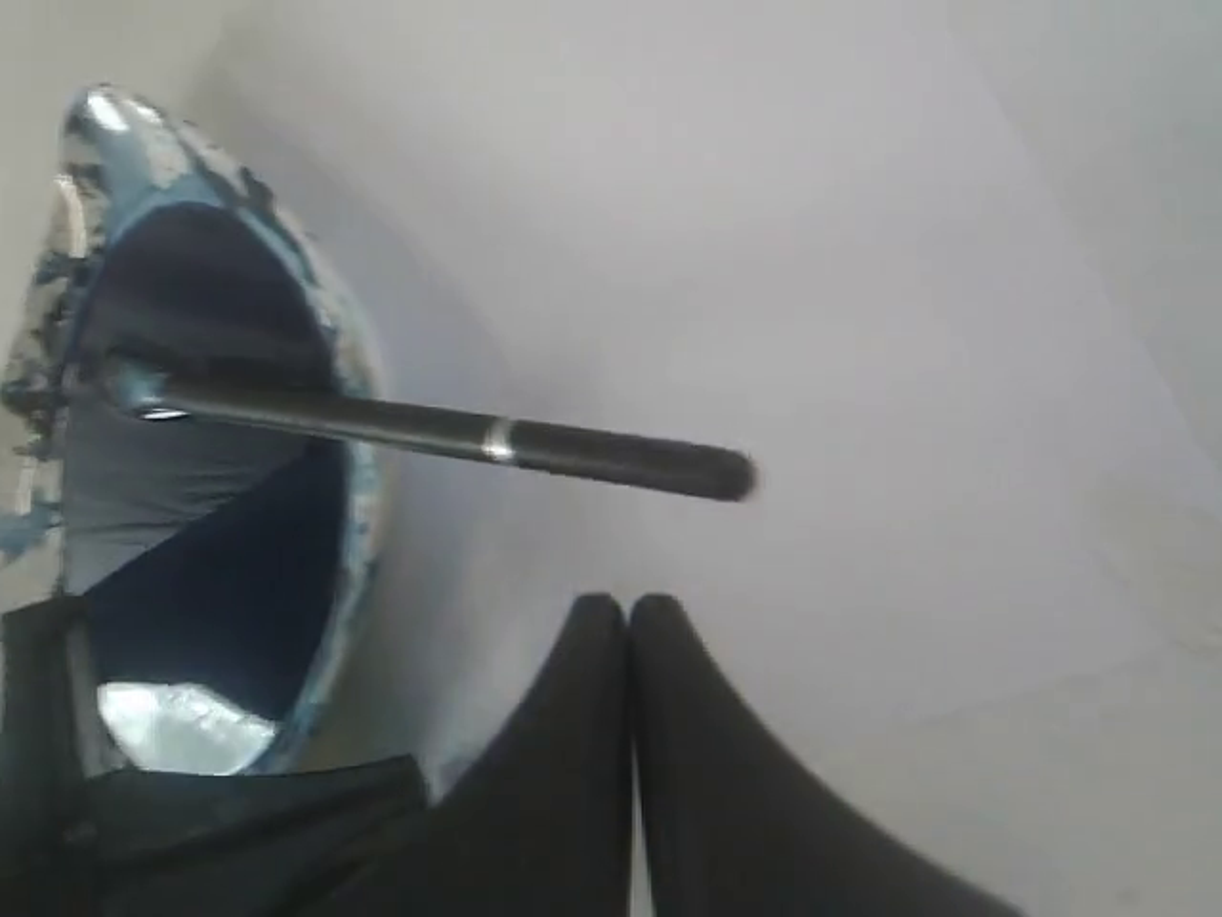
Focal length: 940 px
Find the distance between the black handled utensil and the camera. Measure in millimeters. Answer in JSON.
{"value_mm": 336}
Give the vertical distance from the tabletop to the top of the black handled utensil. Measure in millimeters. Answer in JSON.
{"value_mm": 56}
